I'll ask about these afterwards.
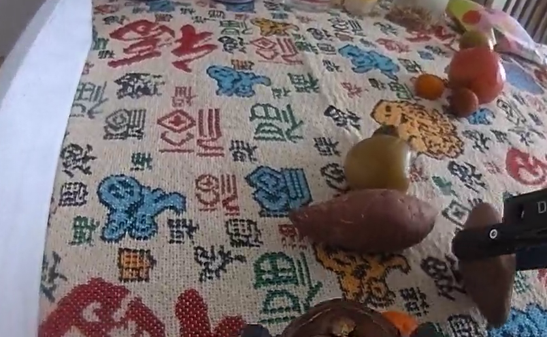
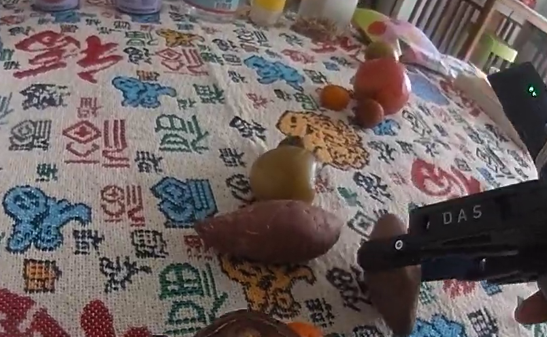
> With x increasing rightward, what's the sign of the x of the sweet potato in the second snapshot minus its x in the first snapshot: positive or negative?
negative
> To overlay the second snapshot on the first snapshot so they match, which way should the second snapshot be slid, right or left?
right
